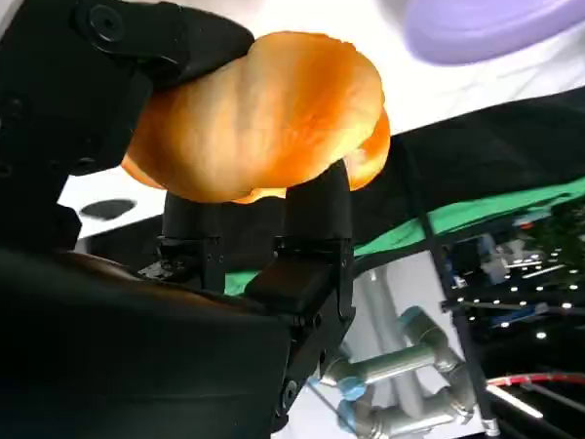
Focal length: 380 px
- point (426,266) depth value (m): 1.69
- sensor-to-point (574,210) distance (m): 3.94
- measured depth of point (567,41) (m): 0.36
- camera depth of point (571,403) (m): 4.29
